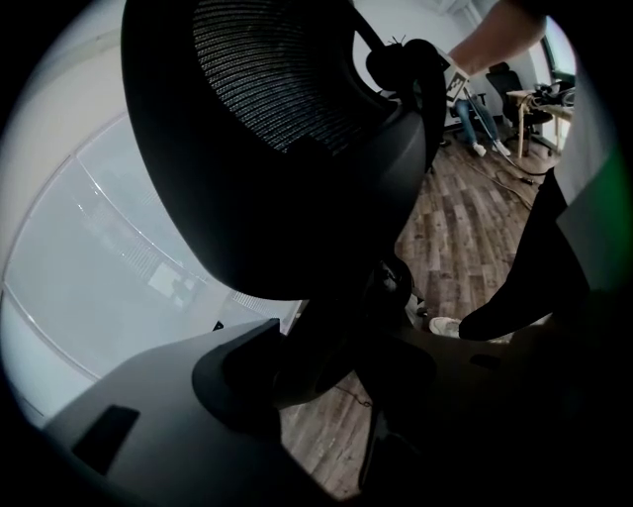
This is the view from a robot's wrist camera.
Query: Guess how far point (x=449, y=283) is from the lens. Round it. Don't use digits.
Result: eighty-one centimetres
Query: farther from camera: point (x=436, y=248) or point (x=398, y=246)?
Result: point (x=398, y=246)
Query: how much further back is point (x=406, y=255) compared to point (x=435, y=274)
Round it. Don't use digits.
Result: twenty-three centimetres
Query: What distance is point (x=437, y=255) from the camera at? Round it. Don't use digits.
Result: ninety-seven centimetres
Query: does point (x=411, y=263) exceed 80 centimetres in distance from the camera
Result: yes
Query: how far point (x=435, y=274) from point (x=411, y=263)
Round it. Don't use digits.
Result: twenty-one centimetres
